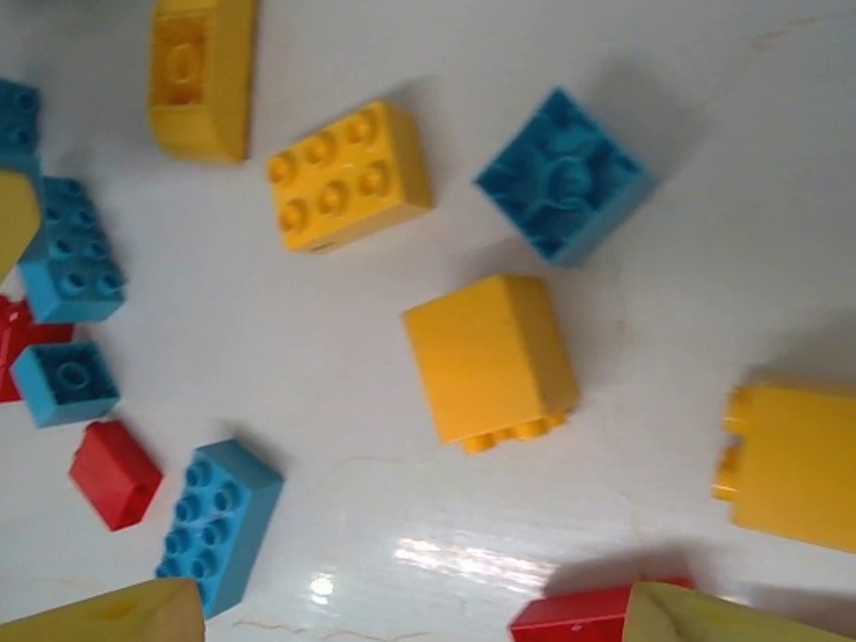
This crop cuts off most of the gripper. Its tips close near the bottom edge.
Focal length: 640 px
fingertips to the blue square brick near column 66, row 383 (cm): 24.0
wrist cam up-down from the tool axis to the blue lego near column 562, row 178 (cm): up: 4.4
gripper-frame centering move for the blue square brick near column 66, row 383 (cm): left: 15.1, down: 5.3
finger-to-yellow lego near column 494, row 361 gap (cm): 8.4
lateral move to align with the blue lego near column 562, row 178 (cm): right: 3.9
